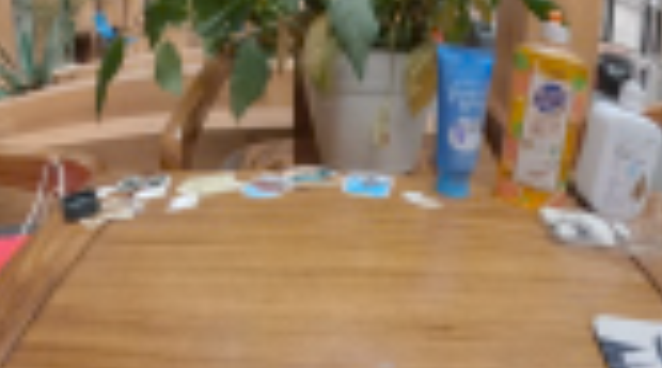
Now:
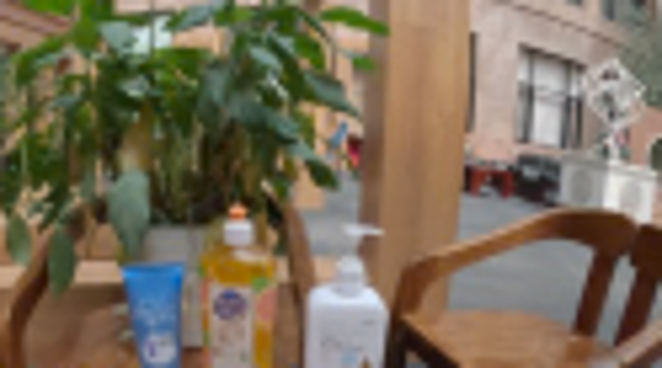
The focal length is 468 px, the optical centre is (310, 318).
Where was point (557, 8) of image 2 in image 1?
out of view
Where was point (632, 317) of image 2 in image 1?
out of view
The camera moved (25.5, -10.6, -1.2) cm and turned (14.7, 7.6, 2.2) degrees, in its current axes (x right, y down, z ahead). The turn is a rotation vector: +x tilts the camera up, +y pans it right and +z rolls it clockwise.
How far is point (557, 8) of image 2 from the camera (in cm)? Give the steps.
Same point in image 1: out of view, so can't triangulate
Depth by eye ~ 597.1 cm
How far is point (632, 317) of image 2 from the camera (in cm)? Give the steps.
Same point in image 1: out of view, so can't triangulate
Depth by eye ~ 103.3 cm
